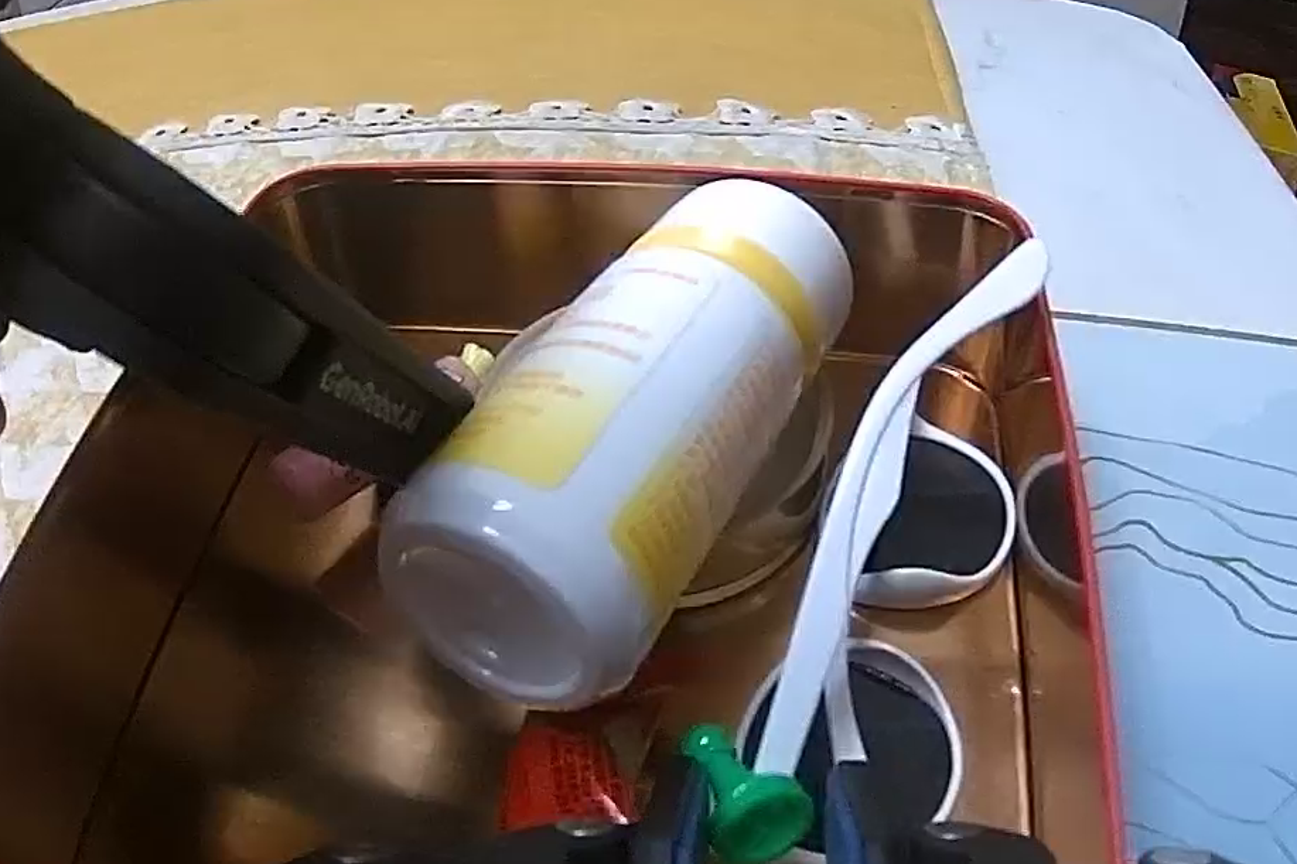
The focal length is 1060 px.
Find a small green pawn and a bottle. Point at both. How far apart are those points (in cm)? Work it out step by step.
Small green pawn: pixel (763, 812), depth ≈ 13.6 cm
Bottle: pixel (543, 550), depth ≈ 14.3 cm
Difference across the image ≈ 4.6 cm
Depth difference = 14.3 - 13.6 = 0.7 cm
Straight-line distance = √(difference across the image² + depth difference²) = √(4.6² + 0.7²) = 4.7 cm
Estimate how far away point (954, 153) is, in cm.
35.4
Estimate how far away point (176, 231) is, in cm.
9.2
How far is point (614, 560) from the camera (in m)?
0.150
